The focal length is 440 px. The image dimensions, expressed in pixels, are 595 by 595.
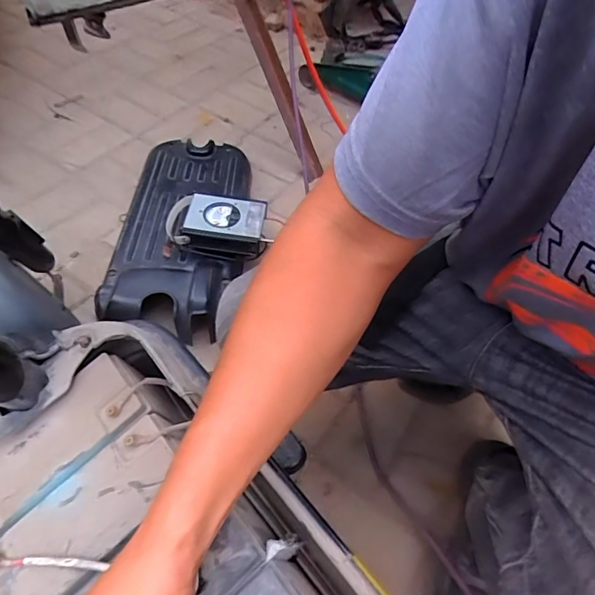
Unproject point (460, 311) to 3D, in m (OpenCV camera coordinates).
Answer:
(0.153, 0.013, 0.419)

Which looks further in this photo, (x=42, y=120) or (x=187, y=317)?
(x=42, y=120)

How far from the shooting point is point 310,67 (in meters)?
1.046

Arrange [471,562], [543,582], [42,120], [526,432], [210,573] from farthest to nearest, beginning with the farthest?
1. [42,120]
2. [471,562]
3. [526,432]
4. [210,573]
5. [543,582]

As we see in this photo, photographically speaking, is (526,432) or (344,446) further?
(344,446)

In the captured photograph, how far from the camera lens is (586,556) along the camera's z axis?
0.881 feet

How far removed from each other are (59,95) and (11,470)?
1046mm

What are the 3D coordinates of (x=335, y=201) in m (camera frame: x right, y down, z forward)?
(0.024, -0.061, 0.284)

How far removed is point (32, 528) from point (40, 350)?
14.4 centimetres

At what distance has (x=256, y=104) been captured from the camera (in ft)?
3.955

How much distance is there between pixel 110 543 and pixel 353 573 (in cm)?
18.4

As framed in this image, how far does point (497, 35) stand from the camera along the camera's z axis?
20.6cm

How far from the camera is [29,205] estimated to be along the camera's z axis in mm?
872

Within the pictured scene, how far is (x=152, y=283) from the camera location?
0.756 metres

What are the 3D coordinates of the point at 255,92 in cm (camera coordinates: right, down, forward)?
(-11.8, -57.0, 123.6)

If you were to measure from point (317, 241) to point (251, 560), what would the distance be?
231 millimetres

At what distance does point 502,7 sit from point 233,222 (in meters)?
0.641

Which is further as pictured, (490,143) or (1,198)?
(1,198)

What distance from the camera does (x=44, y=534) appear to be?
344mm

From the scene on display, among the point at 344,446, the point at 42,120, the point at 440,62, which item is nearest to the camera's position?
the point at 440,62

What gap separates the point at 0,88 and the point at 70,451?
1146 millimetres

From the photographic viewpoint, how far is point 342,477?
2.154 ft

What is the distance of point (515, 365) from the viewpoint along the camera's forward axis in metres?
0.390
